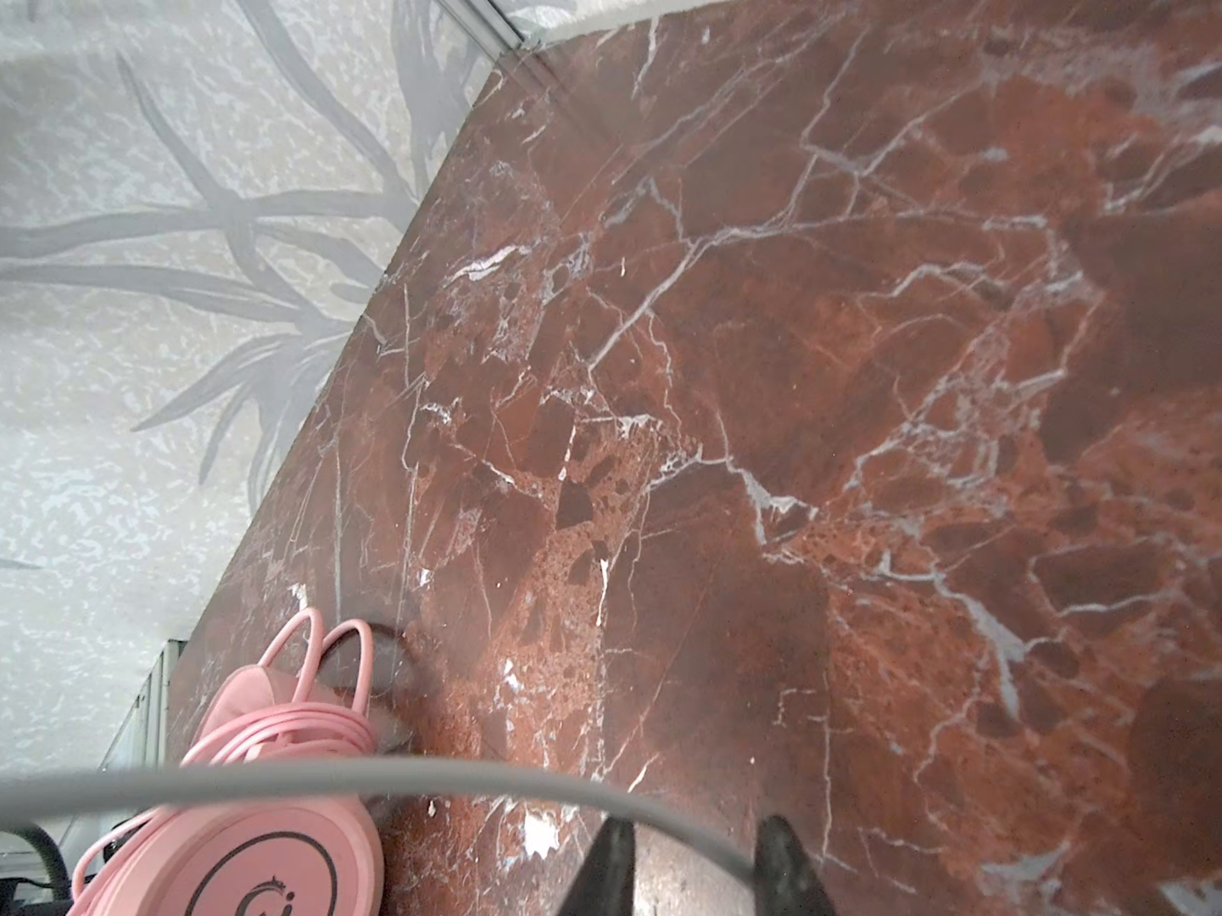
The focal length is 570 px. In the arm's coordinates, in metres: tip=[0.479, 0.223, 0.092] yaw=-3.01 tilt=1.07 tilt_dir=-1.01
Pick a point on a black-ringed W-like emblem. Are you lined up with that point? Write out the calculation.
Black-ringed W-like emblem: at (264, 888)
Spot straight below the gripper: (865, 828)
Error right in the image ~ -0.236 m
Error up in the image ~ -0.021 m
Image right, in the arm's axes = (cos(yaw), sin(yaw)) = (cos(-3.01), sin(-3.01)) = (-0.991, -0.131)
Image up, in the arm's axes = (-sin(yaw), cos(yaw)) = (0.131, -0.991)
Move = error right * image right + error up * image up = -0.236 * (-0.991, -0.131) + (-0.021) * (0.131, -0.991) = (0.231, 0.052) m
Goal = tip + move = (0.479, 0.223) + (0.231, 0.052) = (0.710, 0.275) m
Length of the move = sqrt(0.231**2 + 0.052**2) = 0.237 m
Lined up (within 0.02 m)? 0.237 >= 0.02, so no
